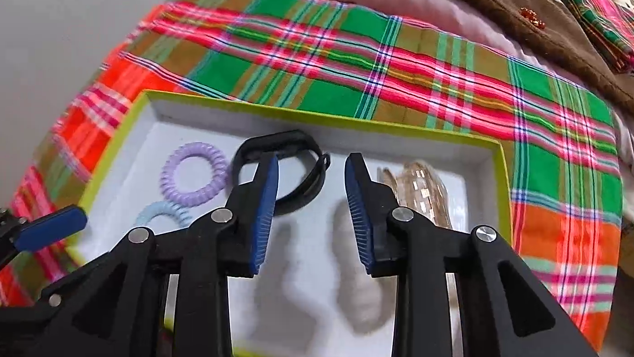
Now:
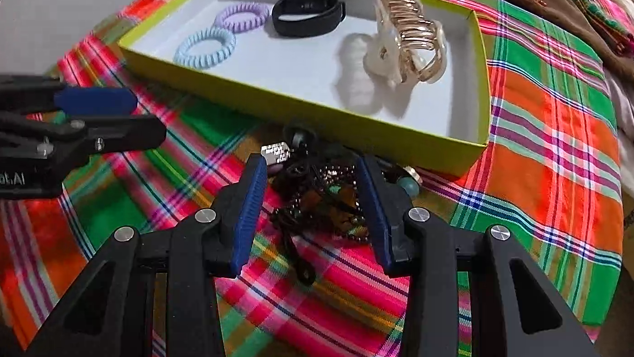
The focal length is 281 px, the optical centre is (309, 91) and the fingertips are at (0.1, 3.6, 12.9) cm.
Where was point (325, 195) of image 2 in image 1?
out of view
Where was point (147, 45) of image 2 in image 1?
[96, 215]
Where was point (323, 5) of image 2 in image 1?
[299, 152]
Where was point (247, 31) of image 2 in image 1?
[205, 203]
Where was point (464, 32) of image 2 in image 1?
[482, 159]
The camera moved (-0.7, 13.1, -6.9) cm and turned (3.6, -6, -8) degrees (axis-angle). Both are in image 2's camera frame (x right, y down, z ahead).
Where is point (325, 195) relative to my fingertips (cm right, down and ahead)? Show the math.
Same point in image 1: out of view, so can't triangulate
Depth ~ 11.6 cm
Right of the camera ~ 0.7 cm
Down from the camera ~ 4.5 cm
From the fingertips = (right, down, depth) - fingertips = (0.7, 4.5, 11.6) - (0.1, 3.6, 12.9) = (0.6, 0.9, -1.3) cm
Between the fingers? yes
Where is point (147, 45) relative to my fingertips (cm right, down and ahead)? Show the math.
Same point in image 1: (96, 215)
Lens distortion: too large to triangulate
Depth ~ 22.7 cm
Right of the camera ~ -15.0 cm
Down from the camera ~ -4.3 cm
From the fingertips = (right, down, depth) - fingertips = (-15.0, -4.3, 22.7) - (0.1, 3.6, 12.9) = (-15.1, -7.9, 9.8) cm
Between the fingers? no
